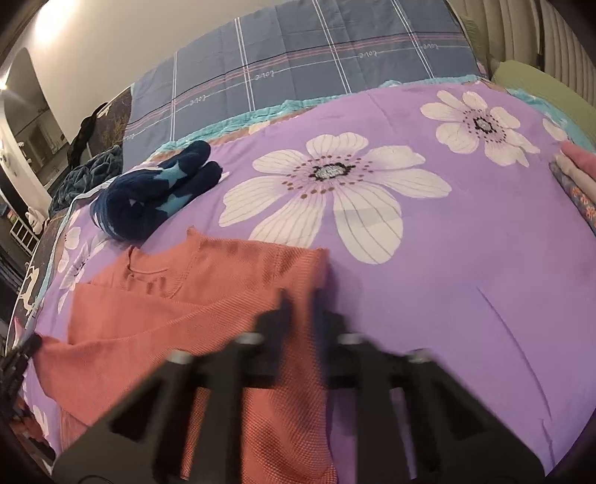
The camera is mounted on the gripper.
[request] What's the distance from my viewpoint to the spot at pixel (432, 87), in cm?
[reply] It's about 36.9cm away.
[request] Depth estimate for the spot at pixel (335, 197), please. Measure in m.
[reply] About 0.195m from the camera.
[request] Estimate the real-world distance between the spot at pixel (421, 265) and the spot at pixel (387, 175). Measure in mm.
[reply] Around 113mm, point to point.
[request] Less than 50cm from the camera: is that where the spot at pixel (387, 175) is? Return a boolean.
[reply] true
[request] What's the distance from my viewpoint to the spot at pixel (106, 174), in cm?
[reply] Somewhere near 74.3cm.
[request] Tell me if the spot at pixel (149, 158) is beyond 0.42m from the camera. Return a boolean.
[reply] true
